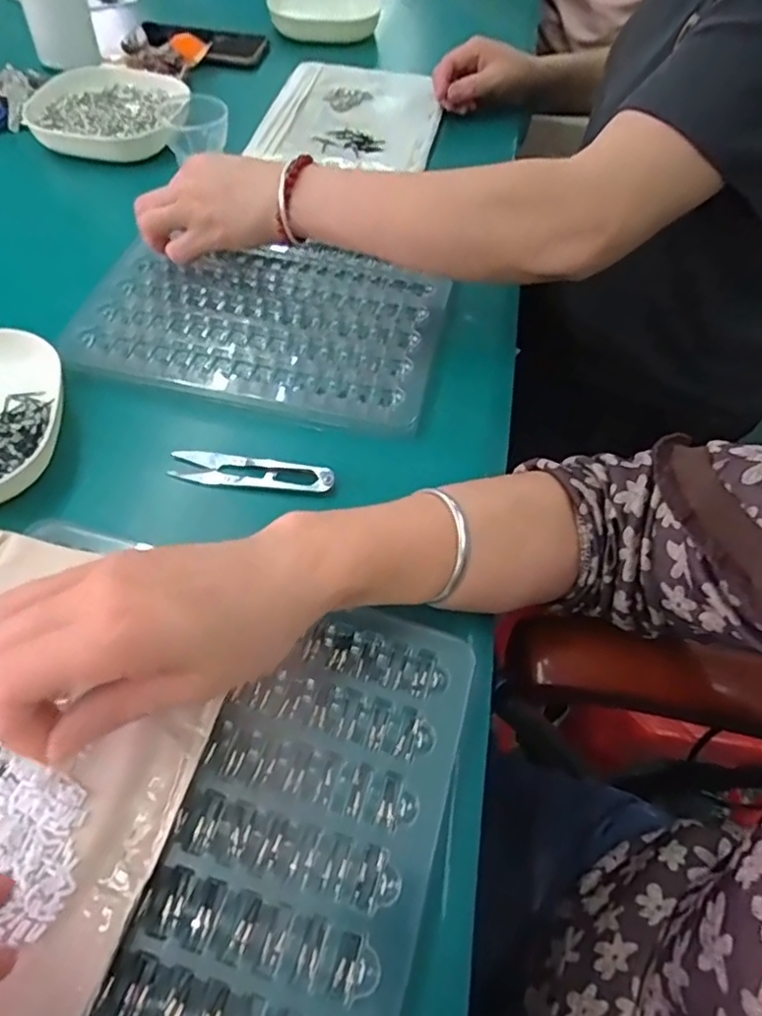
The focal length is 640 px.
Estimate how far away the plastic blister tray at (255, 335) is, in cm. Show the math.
Edges: (96, 285), (433, 360)
True size: about 26.0 cm
Size in the image = sqrt((433 - 96)^2 + (360 - 285)^2) = 345 px
Distance from the camera = focal length * true size / size in the image = 640 * 26.0 / 345 = 48.2 cm
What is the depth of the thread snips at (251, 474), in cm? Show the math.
Edges: (173, 460), (335, 478)
True size: about 10.3 cm
Size in the image = sqrt((335 - 173)^2 + (478 - 460)^2) = 163 px
Distance from the camera = focal length * true size / size in the image = 640 * 10.3 / 163 = 40.4 cm
